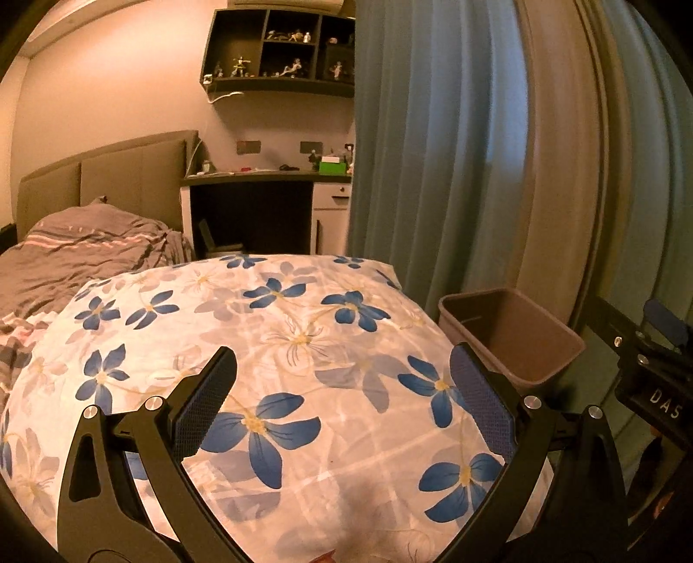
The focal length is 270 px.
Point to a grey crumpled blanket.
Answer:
[82, 256]

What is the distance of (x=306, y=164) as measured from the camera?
1778mm

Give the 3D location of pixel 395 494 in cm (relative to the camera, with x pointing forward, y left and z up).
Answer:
(15.2, -4.0, -17.1)

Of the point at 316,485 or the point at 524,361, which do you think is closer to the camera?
the point at 316,485

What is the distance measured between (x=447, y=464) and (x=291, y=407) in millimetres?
154

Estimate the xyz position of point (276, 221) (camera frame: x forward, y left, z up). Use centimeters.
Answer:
(158.5, 41.5, 34.1)

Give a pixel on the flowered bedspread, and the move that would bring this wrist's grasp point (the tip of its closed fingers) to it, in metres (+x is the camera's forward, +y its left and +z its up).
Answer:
(277, 347), offset (0.148, 0.072, -0.043)

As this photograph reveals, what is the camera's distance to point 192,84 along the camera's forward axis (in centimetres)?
120.9

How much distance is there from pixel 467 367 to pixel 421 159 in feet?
2.856

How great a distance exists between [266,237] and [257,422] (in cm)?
153.4

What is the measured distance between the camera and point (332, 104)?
1.626m

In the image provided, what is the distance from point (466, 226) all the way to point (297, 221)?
106.9 centimetres

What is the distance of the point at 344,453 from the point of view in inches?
7.11

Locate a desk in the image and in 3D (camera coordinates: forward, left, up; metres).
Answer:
(264, 204), at (1.527, 0.483, 0.442)

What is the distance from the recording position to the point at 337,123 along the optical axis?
1.707 m

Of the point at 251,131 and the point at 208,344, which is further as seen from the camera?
the point at 251,131

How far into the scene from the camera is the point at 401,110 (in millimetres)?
868

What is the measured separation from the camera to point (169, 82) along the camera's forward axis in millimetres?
1128

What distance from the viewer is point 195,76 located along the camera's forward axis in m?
1.185

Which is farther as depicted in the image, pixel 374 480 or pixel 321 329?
pixel 321 329
